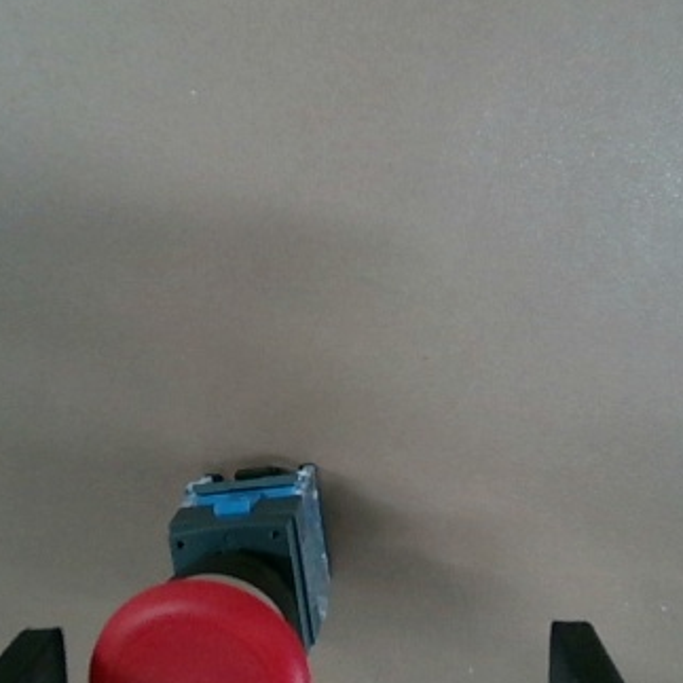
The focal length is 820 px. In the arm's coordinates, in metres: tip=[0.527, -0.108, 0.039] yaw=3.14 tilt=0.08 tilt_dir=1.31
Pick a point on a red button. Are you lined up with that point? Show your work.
Red button: pixel (199, 681)
Where the gripper would land: (312, 644)
Error right in the image ≈ -0.017 m
Error up in the image ≈ 0.008 m, ignoring height (the point only appears below the landing spot because of the viewpoint)
Image right, in the arm's axes = (cos(yaw), sin(yaw)) = (cos(3.14), sin(3.14)) = (-1.000, 0.002)
Image up, in the arm's axes = (-sin(yaw), cos(yaw)) = (-0.002, -1.000)
Move = error right * image right + error up * image up = -0.017 * (-1.000, 0.002) + 0.008 * (-0.002, -1.000) = (0.017, -0.008) m
Goal = tip + move = (0.527, -0.108) + (0.017, -0.008) = (0.544, -0.116) m
Distance to move = sqrt(0.017^2 + (-0.008)^2) = 0.019 m
Lined up (within 0.02 m)? 0.019 < 0.02, so yes
